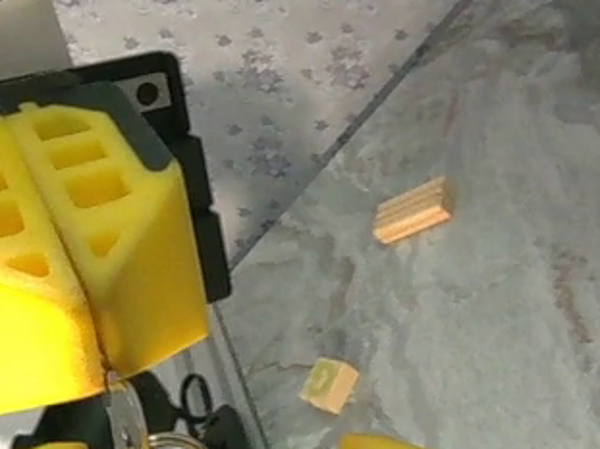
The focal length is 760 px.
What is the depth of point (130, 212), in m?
0.123
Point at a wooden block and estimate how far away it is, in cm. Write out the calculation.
Pixel: (330, 382)
Edges: (318, 407), (340, 363)
Span in the image = sqrt((340 - 318)^2 + (407 - 363)^2) = 49 px
Actual span ≈ 3.2 cm
Distance = focal length * actual span / span in the image = 760 * 3.2 / 49 = 49.6 cm
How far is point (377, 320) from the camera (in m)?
0.503
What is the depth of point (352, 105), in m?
0.748
